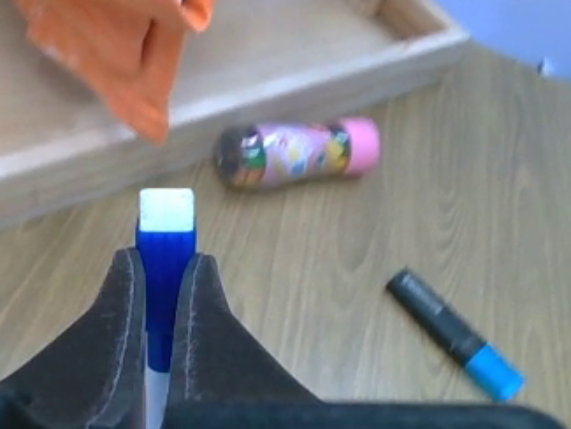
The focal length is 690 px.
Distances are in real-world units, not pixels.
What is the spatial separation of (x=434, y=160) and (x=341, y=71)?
0.12 m

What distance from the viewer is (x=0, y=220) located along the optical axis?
1.355ft

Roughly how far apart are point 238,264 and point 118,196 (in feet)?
0.31

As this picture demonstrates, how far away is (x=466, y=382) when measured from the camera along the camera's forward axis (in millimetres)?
476

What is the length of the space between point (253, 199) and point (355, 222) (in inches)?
3.18

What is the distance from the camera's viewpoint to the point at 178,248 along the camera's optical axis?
138mm

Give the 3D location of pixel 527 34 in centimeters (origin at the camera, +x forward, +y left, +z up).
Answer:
(80.0, -27.1, 20.3)

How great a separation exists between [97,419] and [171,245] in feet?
0.24

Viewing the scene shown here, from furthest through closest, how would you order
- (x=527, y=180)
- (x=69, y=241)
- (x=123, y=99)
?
(x=527, y=180) > (x=69, y=241) > (x=123, y=99)

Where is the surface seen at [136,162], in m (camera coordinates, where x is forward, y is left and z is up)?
(0.461, 0.102, 0.035)

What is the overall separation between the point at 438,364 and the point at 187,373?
41.7 centimetres

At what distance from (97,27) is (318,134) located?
0.19m

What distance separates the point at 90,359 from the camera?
0.09 metres

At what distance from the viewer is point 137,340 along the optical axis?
0.10 metres

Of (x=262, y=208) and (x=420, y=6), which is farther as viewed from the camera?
(x=420, y=6)

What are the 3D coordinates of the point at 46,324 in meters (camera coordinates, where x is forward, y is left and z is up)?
(0.393, 0.140, -0.065)

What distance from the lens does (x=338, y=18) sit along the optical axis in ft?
2.27

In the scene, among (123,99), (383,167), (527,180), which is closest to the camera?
(123,99)

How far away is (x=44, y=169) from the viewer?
40.1cm

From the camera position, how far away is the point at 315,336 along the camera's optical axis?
1.495 ft

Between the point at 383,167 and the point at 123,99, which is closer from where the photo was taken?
the point at 123,99

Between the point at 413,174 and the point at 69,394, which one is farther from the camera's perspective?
the point at 413,174

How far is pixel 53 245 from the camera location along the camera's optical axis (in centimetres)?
42.6
